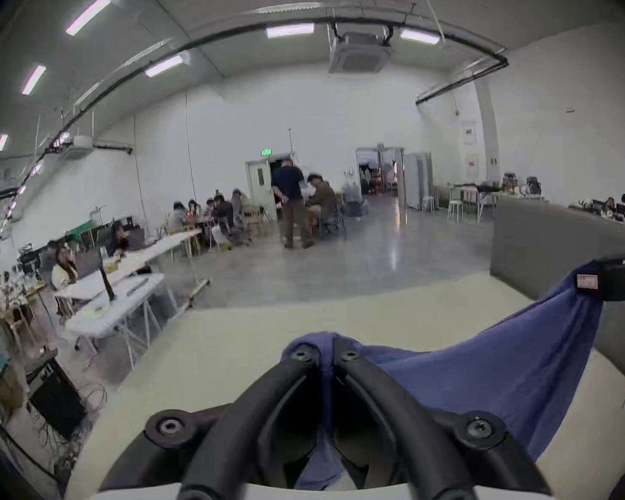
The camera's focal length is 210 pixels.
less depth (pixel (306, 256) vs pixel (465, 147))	pixel (306, 256)
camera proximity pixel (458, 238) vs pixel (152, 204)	pixel (458, 238)
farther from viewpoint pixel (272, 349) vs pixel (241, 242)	pixel (241, 242)
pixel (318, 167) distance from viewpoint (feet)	21.0
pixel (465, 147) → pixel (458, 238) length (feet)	16.7
